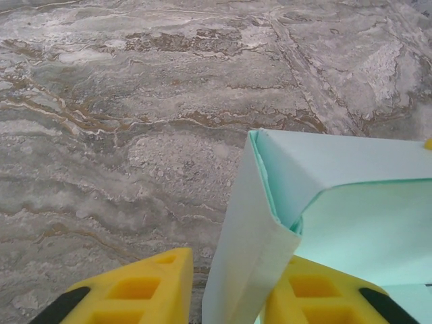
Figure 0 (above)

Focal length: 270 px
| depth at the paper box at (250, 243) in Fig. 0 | 7 cm |
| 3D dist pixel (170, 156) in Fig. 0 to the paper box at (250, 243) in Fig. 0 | 12 cm |
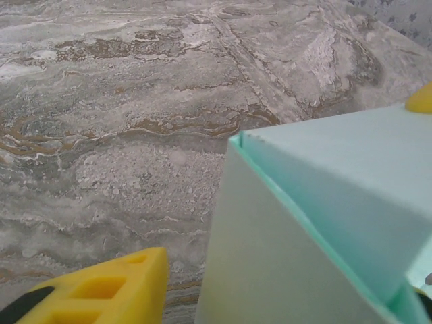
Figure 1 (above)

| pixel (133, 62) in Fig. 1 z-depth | 23 cm |
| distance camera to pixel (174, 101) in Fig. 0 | 21 cm |
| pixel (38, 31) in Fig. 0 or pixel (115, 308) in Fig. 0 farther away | Pixel (38, 31) in Fig. 0 |
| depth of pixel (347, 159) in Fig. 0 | 7 cm |
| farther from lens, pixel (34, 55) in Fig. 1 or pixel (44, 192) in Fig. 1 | Pixel (34, 55) in Fig. 1 |
